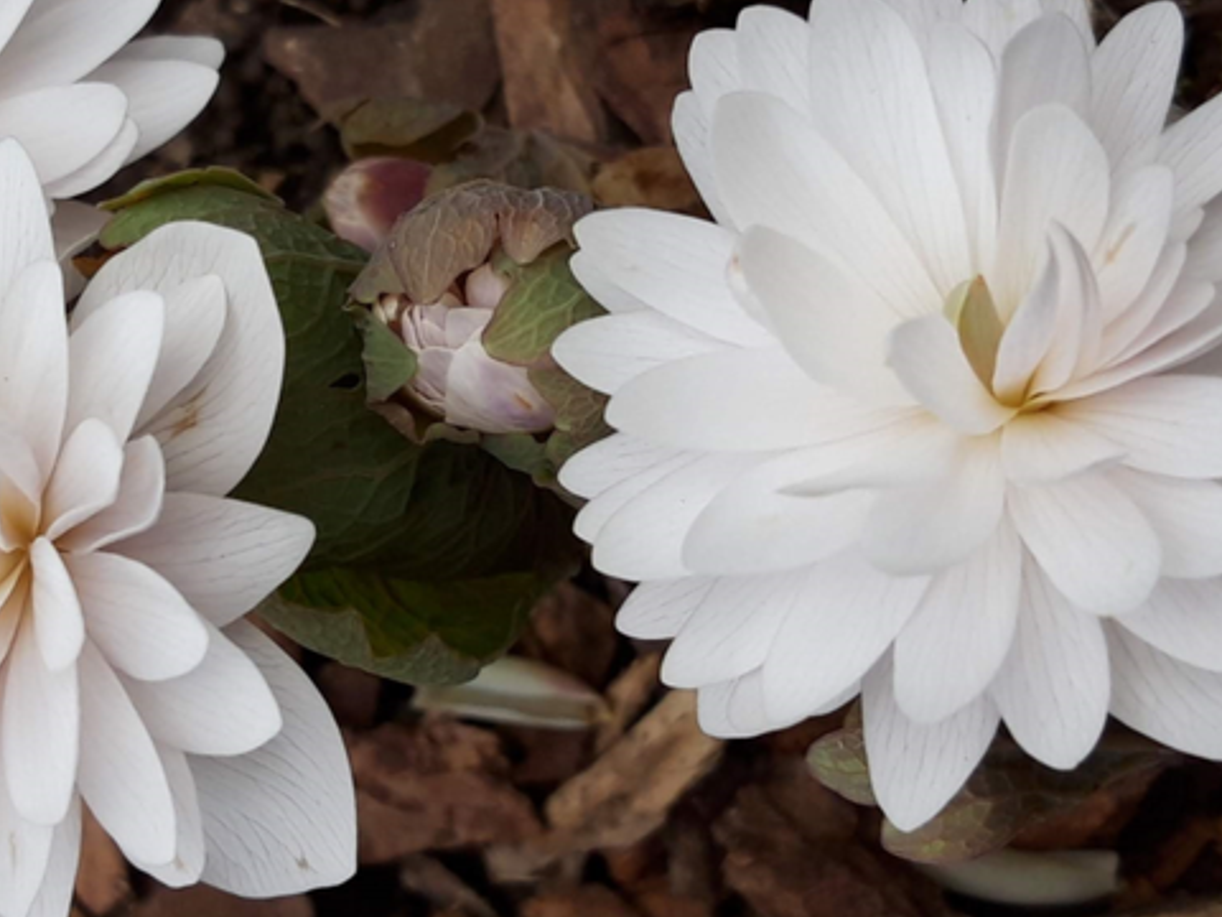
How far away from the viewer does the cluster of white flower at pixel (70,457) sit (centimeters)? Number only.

12.0

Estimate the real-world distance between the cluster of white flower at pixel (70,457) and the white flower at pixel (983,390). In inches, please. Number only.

2.0

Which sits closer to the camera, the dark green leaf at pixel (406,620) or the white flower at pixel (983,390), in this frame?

white flower

